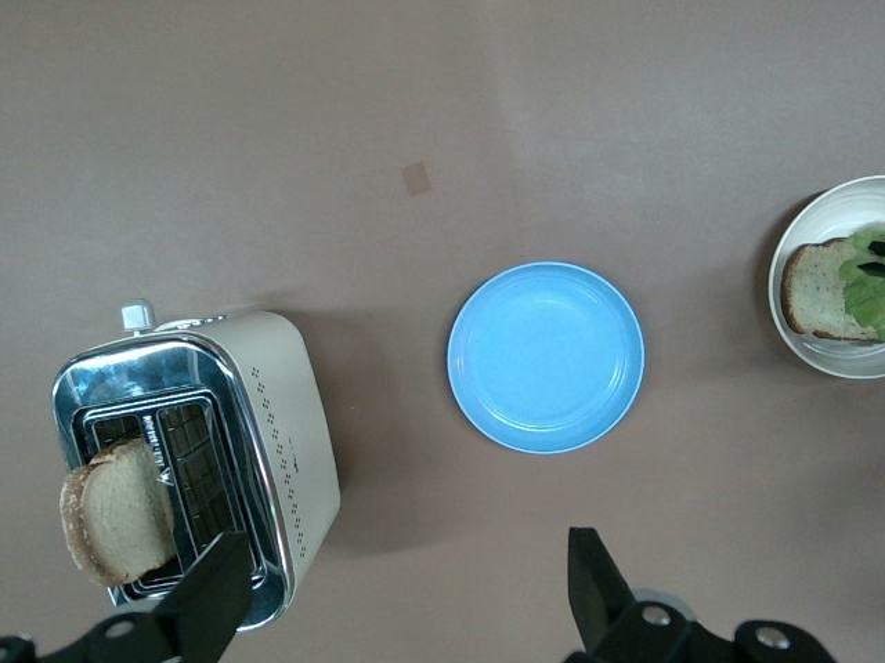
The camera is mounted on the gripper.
<question>Work out how long the bread slice at pixel 115,504 is. [inches] Return JSON.</question>
<answer>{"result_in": 3.7}</answer>
<question>What's the 3D distance the bread slice at pixel 115,504 to the plate at pixel 545,341? [inches] Return JSON.</question>
<answer>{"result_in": 15.7}</answer>
<question>The plate at pixel 545,341 — how wide is it in reality? [inches] Return JSON.</question>
<answer>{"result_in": 7.8}</answer>
